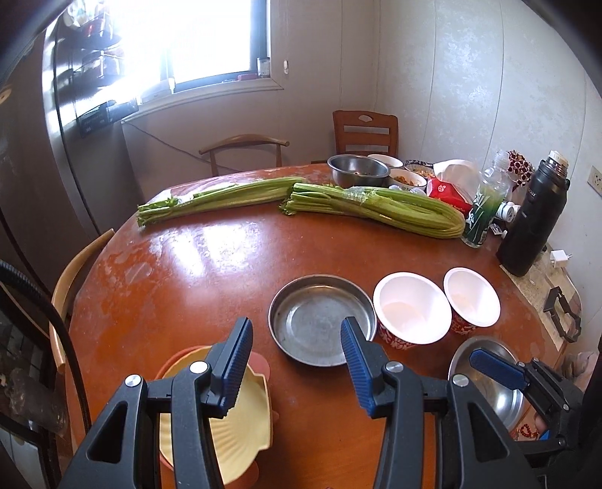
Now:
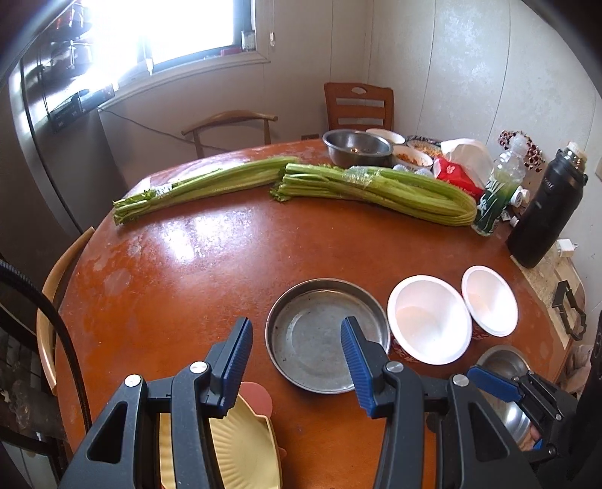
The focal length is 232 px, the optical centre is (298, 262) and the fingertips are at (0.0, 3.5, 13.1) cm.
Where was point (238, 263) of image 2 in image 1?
[248, 262]
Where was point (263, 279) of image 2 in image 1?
[269, 275]
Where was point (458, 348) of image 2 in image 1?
[438, 331]
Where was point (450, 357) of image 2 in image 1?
[430, 340]
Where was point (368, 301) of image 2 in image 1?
[358, 295]
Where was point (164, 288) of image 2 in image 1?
[182, 279]
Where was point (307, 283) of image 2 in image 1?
[307, 278]
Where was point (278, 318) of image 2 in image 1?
[280, 306]
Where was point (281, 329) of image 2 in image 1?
[283, 314]
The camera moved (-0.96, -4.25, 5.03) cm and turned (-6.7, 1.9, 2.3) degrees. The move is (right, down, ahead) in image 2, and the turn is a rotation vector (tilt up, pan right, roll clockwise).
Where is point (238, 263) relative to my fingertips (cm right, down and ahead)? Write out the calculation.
Same point in image 1: (248, 262)
Lens distortion: small
With the camera's turn undone = (248, 262) rotated by (6.7, -1.9, -2.3) degrees = (239, 237)
Parallax in y = 237 - 263 = -26 px
Pixels from centre = 237 - 262 = -25 px
Depth = (focal length * move down - pixels from centre * move ahead) / parallax = (232 * (-4.25) - (-25) * 5.03) / (-26) = (-986 - (-125.75)) / (-26) = -860.25 / (-26) = 33.1 cm
Right of the camera ~ -8.9 cm
Down from the camera ~ 0.0 cm
Offset = (right, down, depth) - fingertips = (-8.9, 0.0, 33.1) - (0.0, 3.5, 13.1) = (-8.9, -3.5, 20.0) cm
Is that point where the fingertips would close? no
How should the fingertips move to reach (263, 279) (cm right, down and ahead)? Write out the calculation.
Same point in image 1: (269, 275)
Lens distortion: small
With the camera's turn undone = (269, 275) rotated by (6.7, -1.9, -2.3) degrees = (261, 249)
Parallax in y = 249 - 279 = -30 px
Pixels from centre = 249 - 262 = -13 px
Depth = (focal length * move down - pixels from centre * move ahead) / parallax = (232 * (-4.25) - (-13) * 5.03) / (-30) = (-986 - (-65.39)) / (-30) = -920.61 / (-30) = 30.7 cm
Right of the camera = (x - centre x) * depth / focal length = (263 - 298) * 30.7 / 232 = -4.6 cm
Down from the camera = (y - centre y) * depth / focal length = (279 - 262) * 30.7 / 232 = 2.2 cm
Offset = (right, down, depth) - fingertips = (-4.6, 2.2, 30.7) - (0.0, 3.5, 13.1) = (-4.6, -1.3, 17.6) cm
Is that point where the fingertips would close? no
